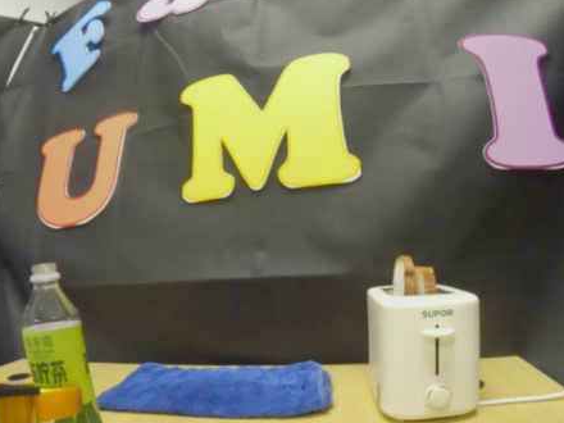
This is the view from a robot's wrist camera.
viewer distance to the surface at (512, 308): 0.609 metres.
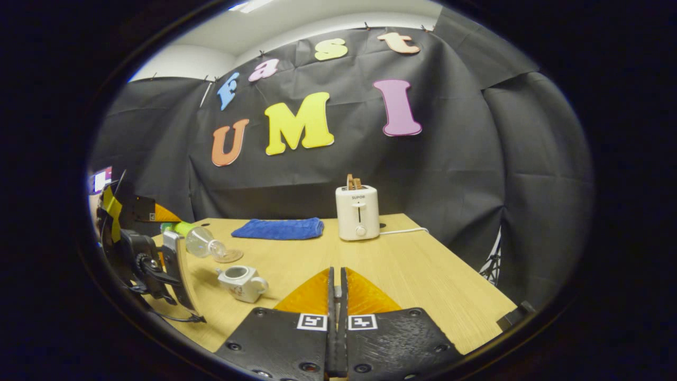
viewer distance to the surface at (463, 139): 0.526 metres.
